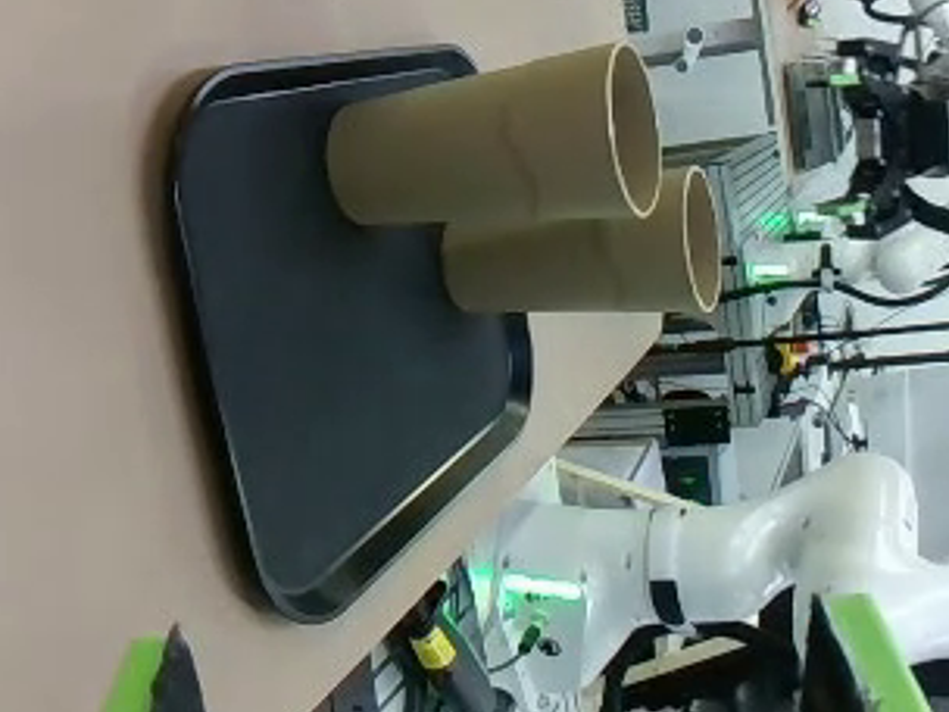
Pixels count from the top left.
- Could you tell me whether the brown cup at <547, 138> would fit into a gap 4 cm wide? (yes/no)
- No.
- How big is the brown cup at <547, 138> along its longest side (centimetres)? Reply in plain English.
- I make the brown cup at <547, 138> about 16.9 cm.
- The brown cup at <547, 138> from the tray at <360, 401>, distance (centimetres)? Reply in plain English.
- I'd say 17.8 cm.
